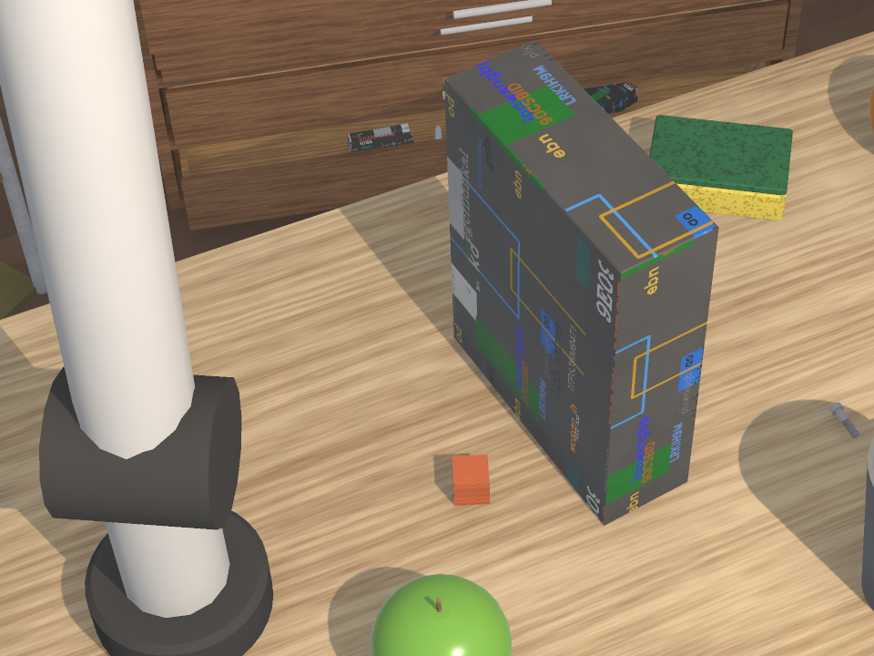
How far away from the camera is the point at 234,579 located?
101.2cm

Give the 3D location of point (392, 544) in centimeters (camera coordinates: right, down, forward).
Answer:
(-2.6, 12.7, 106.5)

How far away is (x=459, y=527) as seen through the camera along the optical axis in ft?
3.516

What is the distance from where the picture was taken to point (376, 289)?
1196 millimetres

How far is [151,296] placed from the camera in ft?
2.721

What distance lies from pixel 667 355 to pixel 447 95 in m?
0.188

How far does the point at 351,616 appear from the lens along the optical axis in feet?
3.393

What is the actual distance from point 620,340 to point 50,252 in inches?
11.85

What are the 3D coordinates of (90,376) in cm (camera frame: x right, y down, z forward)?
(-16.3, 2.3, 85.5)

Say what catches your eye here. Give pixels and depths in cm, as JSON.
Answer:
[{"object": "bolt", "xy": [844, 419], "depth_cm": 110.7}, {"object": "box", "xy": [576, 277], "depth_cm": 95.2}]

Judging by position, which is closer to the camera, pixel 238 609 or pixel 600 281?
pixel 600 281

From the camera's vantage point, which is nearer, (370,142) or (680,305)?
(680,305)

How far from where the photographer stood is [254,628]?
39.82 inches

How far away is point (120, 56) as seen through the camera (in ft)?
2.444

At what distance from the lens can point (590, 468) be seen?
1049 millimetres

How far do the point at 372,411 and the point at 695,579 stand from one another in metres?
0.227

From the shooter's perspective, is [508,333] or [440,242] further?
[440,242]

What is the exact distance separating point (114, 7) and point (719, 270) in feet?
1.874
